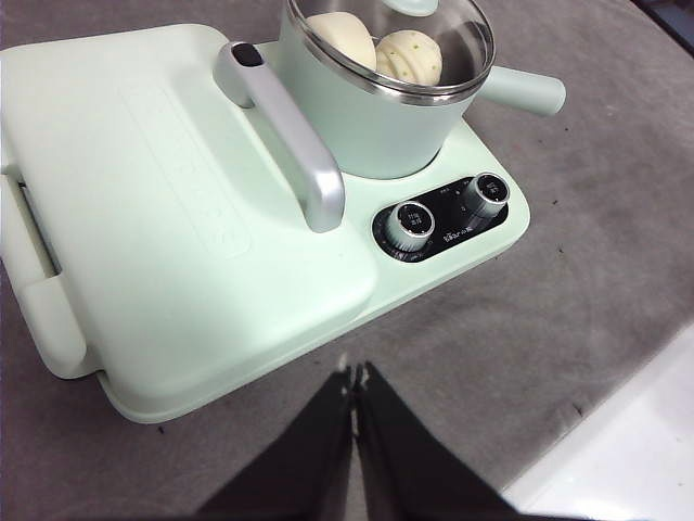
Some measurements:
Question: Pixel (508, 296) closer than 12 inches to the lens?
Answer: no

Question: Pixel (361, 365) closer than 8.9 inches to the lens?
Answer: no

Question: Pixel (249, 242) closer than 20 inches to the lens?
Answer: yes

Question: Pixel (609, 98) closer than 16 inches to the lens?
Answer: no

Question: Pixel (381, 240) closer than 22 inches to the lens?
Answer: yes

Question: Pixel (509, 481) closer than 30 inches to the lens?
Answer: yes

